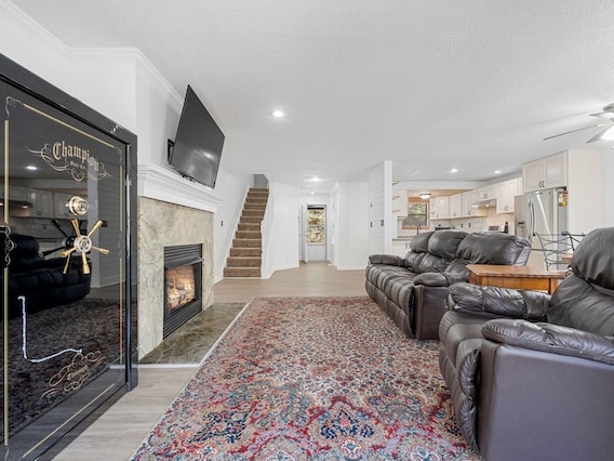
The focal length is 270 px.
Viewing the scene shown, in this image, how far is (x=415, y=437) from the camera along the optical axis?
1.30 metres

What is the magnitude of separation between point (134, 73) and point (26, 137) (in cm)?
127

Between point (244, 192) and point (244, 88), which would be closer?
point (244, 88)

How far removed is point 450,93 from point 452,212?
585cm

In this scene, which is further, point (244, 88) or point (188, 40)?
point (244, 88)

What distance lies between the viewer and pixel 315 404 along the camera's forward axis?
5.10 feet

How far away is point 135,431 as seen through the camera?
1389 millimetres

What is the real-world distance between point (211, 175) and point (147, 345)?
1814mm

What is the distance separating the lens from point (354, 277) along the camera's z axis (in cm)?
595

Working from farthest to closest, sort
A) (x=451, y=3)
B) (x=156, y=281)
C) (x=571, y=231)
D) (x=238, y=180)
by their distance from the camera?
(x=238, y=180), (x=571, y=231), (x=156, y=281), (x=451, y=3)

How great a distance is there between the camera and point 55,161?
1.27m

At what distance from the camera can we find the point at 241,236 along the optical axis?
6790 mm

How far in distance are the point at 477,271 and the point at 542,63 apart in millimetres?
1738

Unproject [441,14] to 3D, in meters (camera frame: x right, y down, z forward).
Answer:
(0.82, -1.32, 1.64)

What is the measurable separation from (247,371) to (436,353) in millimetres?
1494

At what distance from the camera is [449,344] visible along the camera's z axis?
1.42 meters

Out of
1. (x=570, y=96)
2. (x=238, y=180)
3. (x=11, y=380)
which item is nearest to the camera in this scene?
(x=11, y=380)

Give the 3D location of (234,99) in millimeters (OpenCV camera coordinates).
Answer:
(-741, -1336, 2755)

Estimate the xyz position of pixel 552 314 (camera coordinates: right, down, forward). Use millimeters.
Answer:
(1414, 481, 1534)

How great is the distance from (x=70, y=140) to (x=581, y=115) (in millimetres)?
4782

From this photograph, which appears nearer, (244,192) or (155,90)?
(155,90)

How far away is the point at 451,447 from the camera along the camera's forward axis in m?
1.24

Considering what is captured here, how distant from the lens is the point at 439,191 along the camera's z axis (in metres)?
7.81
